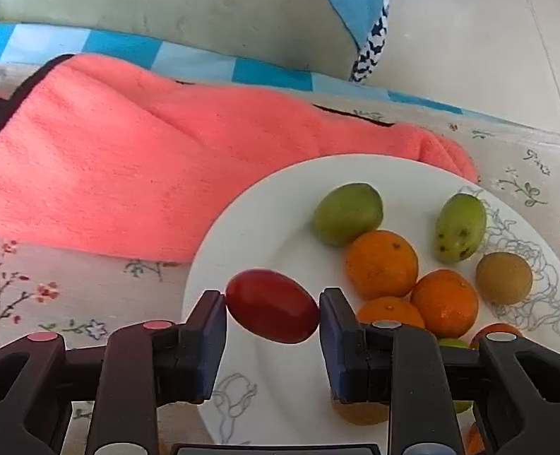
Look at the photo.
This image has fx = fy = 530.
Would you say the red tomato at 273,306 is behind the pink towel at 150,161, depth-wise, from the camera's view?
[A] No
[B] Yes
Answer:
[A]
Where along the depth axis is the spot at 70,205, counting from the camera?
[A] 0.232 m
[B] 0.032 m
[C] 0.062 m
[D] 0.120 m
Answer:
[A]
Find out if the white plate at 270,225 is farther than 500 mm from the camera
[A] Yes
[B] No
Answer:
[B]
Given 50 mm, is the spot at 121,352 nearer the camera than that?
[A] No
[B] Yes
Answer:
[A]
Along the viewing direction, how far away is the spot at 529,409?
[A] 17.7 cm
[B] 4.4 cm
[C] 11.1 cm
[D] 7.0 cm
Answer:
[D]
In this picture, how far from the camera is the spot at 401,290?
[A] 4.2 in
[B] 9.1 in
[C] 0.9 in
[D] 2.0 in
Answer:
[B]
